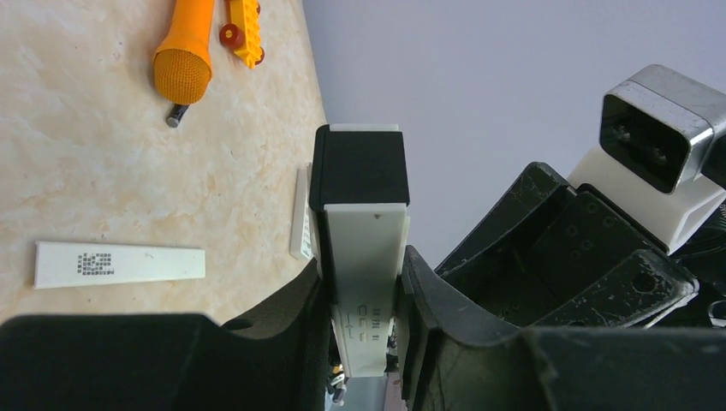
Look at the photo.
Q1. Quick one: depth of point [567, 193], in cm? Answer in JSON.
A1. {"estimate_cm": 18.4}

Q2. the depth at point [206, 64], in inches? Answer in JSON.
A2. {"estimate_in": 13.1}

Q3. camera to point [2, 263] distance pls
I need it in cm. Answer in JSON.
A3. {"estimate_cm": 20.8}

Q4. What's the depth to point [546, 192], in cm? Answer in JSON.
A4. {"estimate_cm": 18.3}

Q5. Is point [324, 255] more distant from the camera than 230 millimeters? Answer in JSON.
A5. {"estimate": false}

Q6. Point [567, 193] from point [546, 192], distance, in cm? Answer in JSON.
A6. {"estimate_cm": 1.1}

